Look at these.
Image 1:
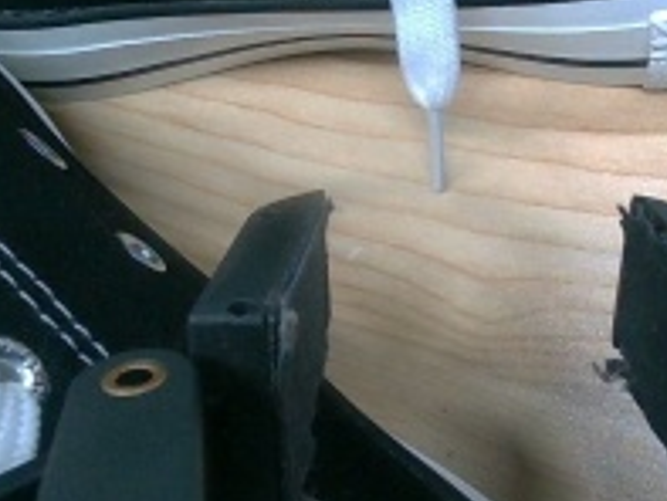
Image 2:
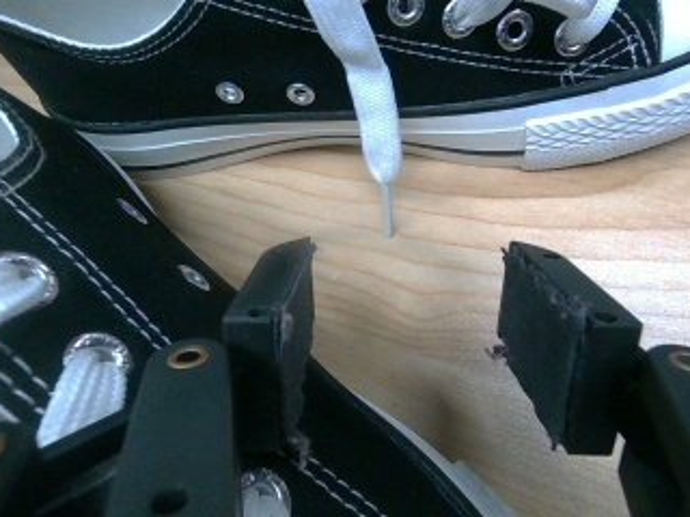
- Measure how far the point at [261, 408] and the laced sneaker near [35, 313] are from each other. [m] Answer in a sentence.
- The distance from the point at [261, 408] to the laced sneaker near [35, 313] is 0.05 m.
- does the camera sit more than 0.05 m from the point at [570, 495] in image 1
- yes
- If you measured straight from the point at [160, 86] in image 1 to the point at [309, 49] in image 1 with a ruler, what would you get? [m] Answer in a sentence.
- Between the point at [160, 86] in image 1 and the point at [309, 49] in image 1, the distance is 0.04 m.
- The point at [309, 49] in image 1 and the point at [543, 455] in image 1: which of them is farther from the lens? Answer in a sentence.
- Of the point at [309, 49] in image 1 and the point at [543, 455] in image 1, the more distant from the viewpoint is the point at [309, 49] in image 1.
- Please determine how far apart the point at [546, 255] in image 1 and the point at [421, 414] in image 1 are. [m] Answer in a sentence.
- As the crow flies, the point at [546, 255] in image 1 to the point at [421, 414] in image 1 is 0.04 m.
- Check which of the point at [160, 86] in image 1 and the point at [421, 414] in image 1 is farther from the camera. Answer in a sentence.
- For the point at [160, 86] in image 1 versus the point at [421, 414] in image 1, the deeper object is the point at [160, 86] in image 1.
